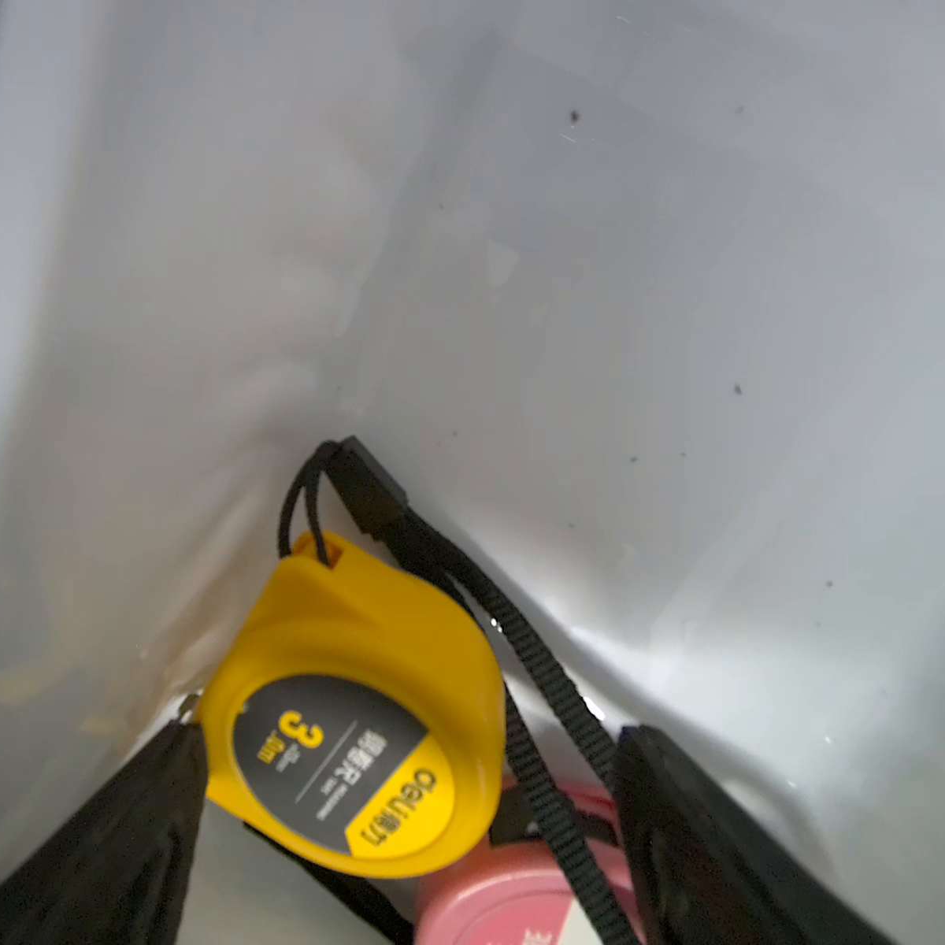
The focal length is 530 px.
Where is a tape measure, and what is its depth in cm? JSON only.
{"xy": [353, 694], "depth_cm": 8.3}
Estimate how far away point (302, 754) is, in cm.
8.6
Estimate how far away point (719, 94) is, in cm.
8.0
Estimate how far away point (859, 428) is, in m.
0.094
